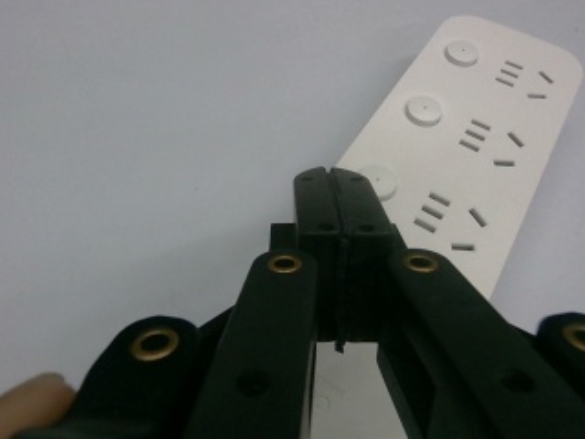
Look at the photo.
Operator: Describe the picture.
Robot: A black gripper with its jaws closed is over a white power strip with round buttons and sockets, lying on a pale surface.
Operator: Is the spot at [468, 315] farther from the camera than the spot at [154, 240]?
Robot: No.
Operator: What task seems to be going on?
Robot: Pressing a power strip button
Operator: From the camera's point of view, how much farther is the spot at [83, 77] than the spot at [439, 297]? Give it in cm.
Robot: 15.7 centimeters.
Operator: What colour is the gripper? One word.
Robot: Black
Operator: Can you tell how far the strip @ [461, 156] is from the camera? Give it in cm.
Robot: 15.5 centimeters.
